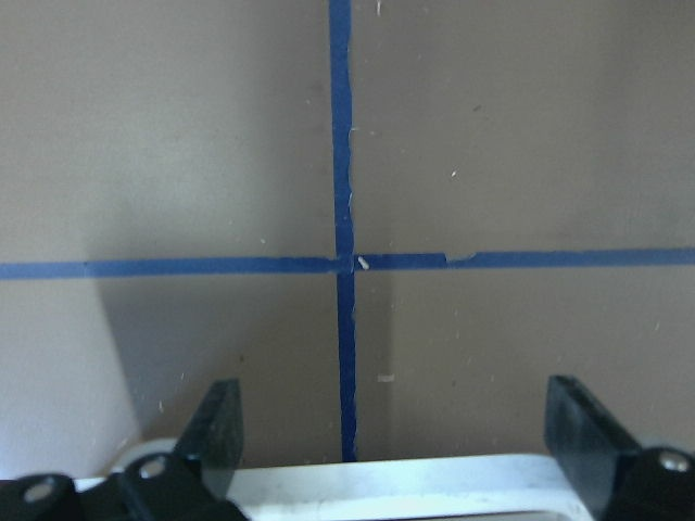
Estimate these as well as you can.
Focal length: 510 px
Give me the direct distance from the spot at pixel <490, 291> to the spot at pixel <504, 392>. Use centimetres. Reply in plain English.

It's about 7.0 cm.

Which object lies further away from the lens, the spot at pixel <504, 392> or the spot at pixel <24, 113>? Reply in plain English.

The spot at pixel <504, 392> is deeper.

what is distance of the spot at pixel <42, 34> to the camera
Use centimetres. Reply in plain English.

The spot at pixel <42, 34> sits about 23.4 cm away.

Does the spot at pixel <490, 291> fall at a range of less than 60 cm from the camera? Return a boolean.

true

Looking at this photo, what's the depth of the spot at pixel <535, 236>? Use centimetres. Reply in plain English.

Its depth is about 27.2 cm.

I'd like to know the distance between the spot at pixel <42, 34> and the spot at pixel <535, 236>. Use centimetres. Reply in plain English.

My estimate is 26.2 cm.

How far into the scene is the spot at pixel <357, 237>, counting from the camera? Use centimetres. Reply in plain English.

The depth is 27.2 cm.

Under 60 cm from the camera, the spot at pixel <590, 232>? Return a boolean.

true

